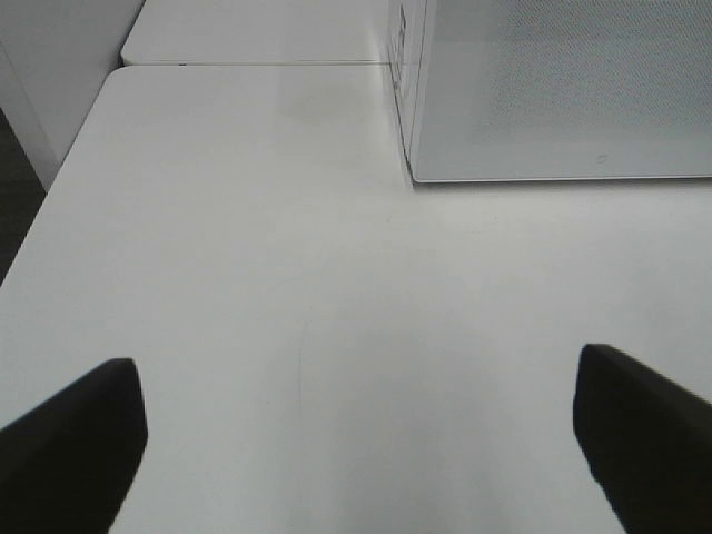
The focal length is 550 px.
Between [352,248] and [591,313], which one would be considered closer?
[591,313]

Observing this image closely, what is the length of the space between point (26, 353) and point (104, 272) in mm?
85

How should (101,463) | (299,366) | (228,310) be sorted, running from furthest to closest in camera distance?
(228,310) → (299,366) → (101,463)

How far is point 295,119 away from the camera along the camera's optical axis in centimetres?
61.8

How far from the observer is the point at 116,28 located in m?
0.702

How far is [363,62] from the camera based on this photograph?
0.706m

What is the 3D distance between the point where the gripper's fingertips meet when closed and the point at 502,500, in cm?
27.1

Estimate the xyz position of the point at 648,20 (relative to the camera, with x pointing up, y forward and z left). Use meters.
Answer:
(0.167, 0.417, -0.221)

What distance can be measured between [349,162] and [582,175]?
0.227 metres

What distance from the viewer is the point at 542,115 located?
0.476 meters

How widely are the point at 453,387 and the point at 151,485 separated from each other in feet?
0.684

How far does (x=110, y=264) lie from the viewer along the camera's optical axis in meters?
0.470

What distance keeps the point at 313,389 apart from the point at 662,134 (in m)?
0.381

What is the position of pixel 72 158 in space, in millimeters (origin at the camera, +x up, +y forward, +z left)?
(87, 566, 287)

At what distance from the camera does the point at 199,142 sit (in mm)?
588

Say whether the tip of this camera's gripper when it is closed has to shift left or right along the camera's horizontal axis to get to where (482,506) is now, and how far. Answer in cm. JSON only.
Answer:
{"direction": "right", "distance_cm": 7.9}

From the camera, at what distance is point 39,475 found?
84 millimetres

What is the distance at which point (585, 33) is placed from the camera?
1.388 ft

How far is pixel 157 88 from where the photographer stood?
0.658 m

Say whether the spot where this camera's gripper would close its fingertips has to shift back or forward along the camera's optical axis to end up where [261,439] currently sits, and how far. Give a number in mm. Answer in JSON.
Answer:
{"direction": "forward", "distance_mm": 245}

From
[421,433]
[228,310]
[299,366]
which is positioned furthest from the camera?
[228,310]

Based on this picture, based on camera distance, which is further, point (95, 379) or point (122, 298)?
point (122, 298)

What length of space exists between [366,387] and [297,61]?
1.526ft

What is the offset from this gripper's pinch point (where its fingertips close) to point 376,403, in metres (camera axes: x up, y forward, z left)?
(-0.080, 0.264, -0.016)

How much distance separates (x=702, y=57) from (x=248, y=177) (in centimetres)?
40.7

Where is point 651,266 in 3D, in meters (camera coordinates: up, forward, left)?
(-0.020, 0.475, -0.255)
